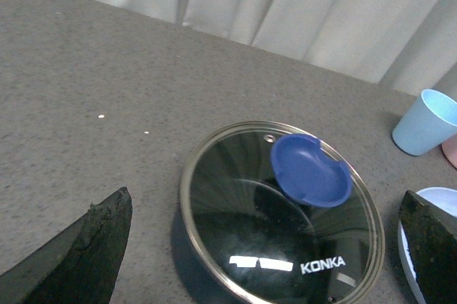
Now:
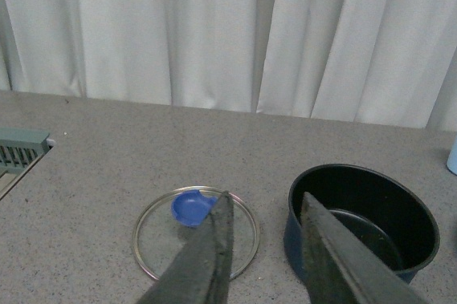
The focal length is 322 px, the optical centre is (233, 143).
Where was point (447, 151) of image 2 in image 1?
[397, 117]
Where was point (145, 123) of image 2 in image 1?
[10, 9]
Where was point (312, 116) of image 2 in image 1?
[253, 44]
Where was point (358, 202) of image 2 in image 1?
hidden
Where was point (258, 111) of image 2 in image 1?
[185, 23]
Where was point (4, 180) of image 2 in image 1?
out of view
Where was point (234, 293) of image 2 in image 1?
hidden
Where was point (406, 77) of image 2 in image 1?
[377, 17]
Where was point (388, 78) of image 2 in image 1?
[355, 13]
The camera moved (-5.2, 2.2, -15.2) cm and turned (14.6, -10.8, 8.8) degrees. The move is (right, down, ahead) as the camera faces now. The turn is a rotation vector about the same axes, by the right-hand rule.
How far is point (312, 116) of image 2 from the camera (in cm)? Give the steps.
Same point in image 1: (253, 44)
Lens distortion: small
Corrected for the turn = (253, 44) rotated by (-14.6, 10.8, -8.8) degrees = (304, 121)
Disparity in x = 304 − 312 = -8 px, too small to triangulate
Depth by eye ≈ 73.9 cm
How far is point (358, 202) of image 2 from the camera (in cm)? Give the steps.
Same point in image 1: hidden, so can't triangulate
Depth by eye ≈ 46.0 cm
